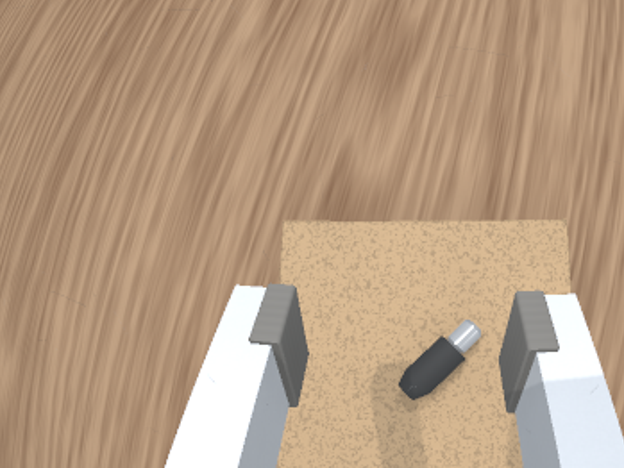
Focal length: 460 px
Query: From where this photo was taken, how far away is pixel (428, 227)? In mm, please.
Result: 217 mm.
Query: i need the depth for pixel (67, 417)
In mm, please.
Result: Looks like 281 mm.
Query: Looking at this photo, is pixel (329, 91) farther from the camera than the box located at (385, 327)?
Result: yep
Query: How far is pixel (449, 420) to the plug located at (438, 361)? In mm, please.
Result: Around 35 mm, point to point.
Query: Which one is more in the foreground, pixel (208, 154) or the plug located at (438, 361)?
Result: Pretty sure it's the plug located at (438, 361).
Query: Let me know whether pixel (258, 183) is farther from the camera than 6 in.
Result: yep
